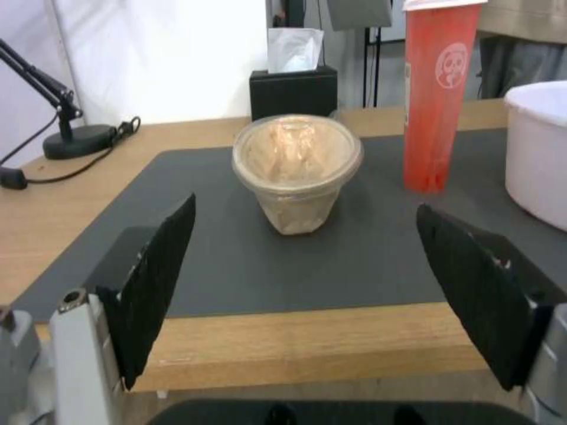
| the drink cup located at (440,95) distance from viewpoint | 331 mm |
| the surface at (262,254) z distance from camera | 311 mm |
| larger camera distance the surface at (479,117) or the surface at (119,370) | the surface at (479,117) |
